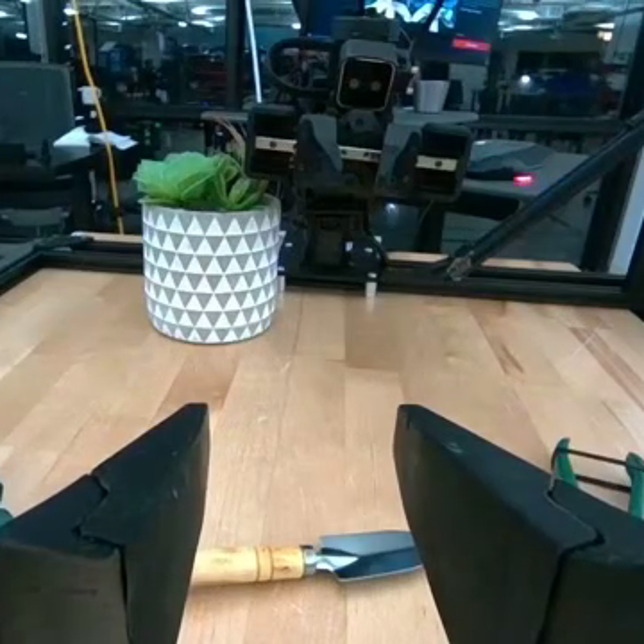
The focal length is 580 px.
From the fingertips, how would one move along the gripper's axes to arrive at the wooden handle? left: 0.022m, down: 0.155m, forward: 0.135m
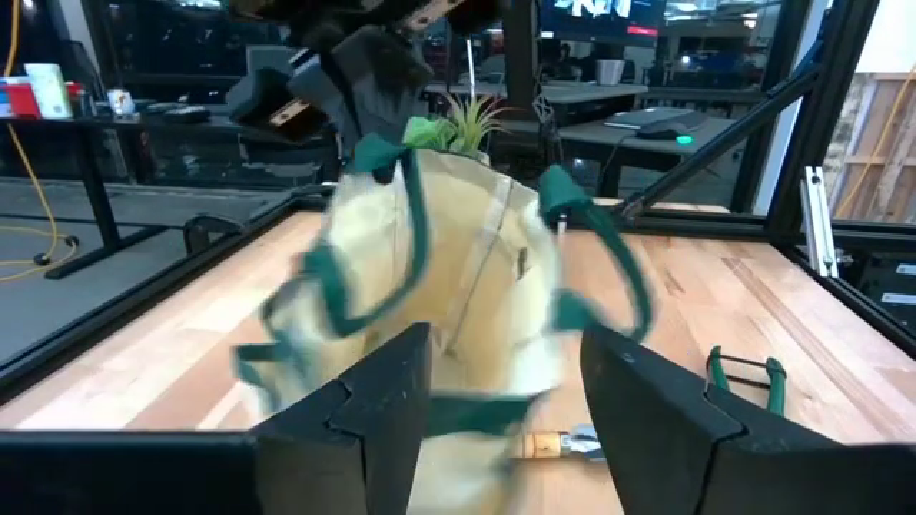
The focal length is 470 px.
From the fingertips, how would one move along the gripper's axes to arrive at the wooden handle? right: 0.041m, down: 0.167m, forward: 0.154m
